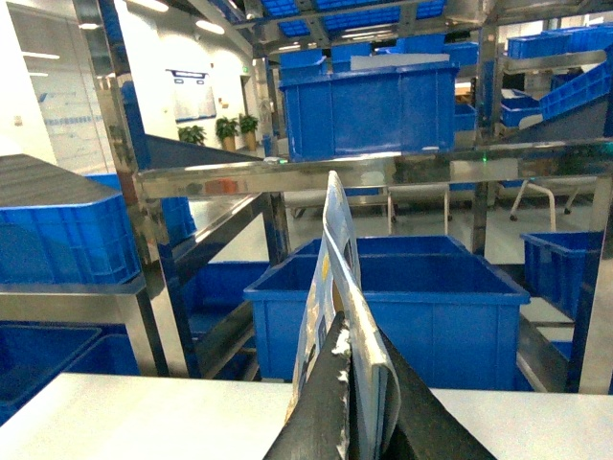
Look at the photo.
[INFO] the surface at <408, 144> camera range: 76.1 centimeters
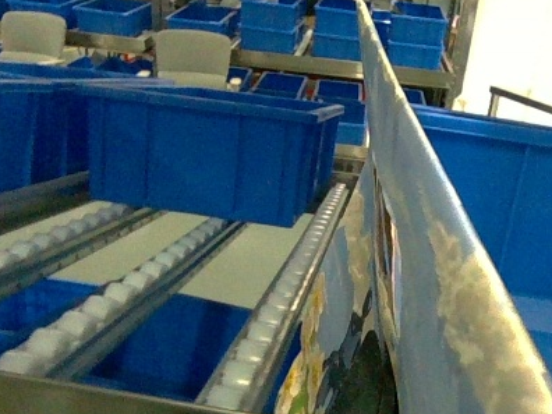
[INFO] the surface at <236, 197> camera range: 82.2 centimeters
